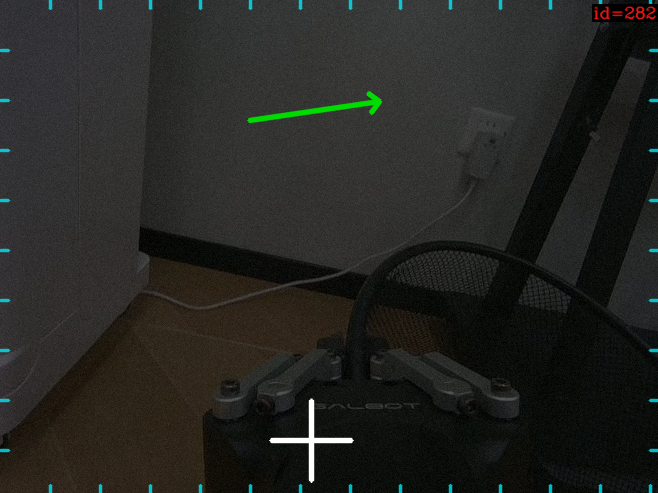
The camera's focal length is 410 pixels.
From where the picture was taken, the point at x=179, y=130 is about 770 mm away.
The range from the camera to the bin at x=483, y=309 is 759 mm.
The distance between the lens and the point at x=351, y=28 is 700 mm.
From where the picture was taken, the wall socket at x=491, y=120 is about 744 mm away.
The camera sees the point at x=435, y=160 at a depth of 782 mm.
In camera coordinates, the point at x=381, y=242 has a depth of 847 mm.
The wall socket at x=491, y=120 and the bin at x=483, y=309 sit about 351 mm from each other.
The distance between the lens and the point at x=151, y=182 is 808 mm.
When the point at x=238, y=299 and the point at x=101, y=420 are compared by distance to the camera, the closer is the point at x=101, y=420.
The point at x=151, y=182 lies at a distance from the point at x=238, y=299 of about 295 mm.
